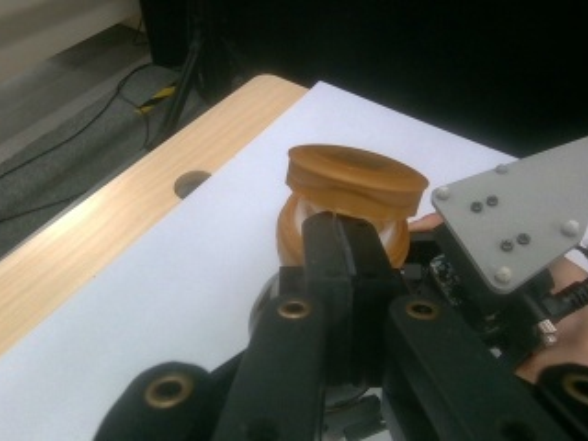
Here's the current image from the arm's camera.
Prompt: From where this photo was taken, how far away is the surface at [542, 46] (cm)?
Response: 71.3

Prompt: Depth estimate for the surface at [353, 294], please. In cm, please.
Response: 8.1

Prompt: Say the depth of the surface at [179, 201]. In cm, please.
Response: 46.1

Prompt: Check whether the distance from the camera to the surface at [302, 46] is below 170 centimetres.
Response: yes

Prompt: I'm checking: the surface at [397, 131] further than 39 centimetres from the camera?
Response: yes

